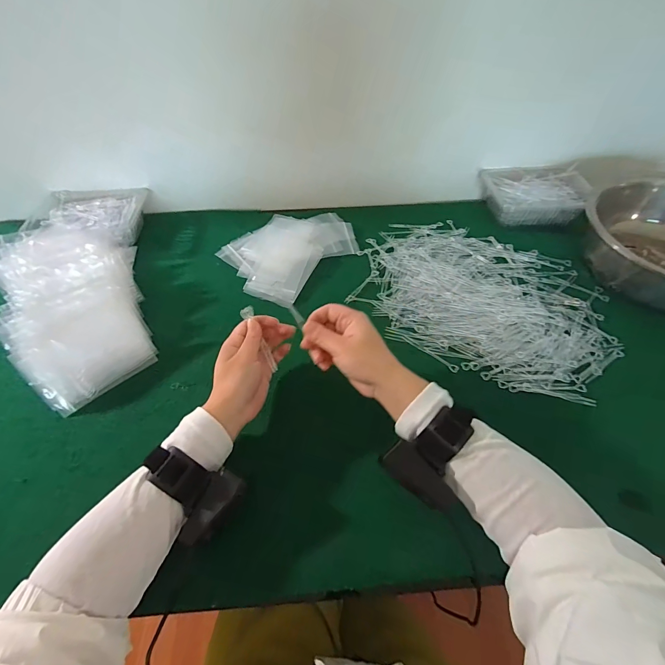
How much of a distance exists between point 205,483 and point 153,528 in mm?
53

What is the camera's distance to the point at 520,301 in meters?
0.519

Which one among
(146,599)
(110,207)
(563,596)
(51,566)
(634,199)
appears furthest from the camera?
(110,207)

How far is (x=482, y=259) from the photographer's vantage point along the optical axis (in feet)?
1.906

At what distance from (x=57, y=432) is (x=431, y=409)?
0.430 metres

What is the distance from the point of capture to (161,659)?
0.830 meters

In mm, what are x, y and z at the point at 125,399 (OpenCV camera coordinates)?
(-259, 84, 437)

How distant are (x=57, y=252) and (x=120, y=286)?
0.354ft

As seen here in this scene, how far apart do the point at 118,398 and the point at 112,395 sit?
0.035 feet

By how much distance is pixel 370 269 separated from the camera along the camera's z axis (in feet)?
1.885

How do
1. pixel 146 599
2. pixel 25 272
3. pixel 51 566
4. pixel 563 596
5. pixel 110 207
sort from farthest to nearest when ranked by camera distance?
pixel 110 207 > pixel 25 272 > pixel 146 599 > pixel 51 566 > pixel 563 596

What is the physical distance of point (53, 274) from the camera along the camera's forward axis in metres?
0.464

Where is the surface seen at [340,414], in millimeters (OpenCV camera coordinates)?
(12, 123, 519)

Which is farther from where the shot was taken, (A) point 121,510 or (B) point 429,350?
(B) point 429,350

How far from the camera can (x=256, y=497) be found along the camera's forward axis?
47.4 cm

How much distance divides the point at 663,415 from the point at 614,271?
0.207 m

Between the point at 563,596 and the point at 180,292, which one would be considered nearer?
the point at 563,596

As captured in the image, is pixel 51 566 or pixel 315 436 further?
pixel 315 436

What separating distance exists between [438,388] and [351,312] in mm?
121

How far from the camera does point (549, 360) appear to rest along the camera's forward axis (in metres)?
0.458

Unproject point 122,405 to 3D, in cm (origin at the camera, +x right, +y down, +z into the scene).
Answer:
(-26.0, 9.0, 43.3)

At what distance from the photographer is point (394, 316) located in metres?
0.514

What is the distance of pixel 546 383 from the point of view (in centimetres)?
44.4
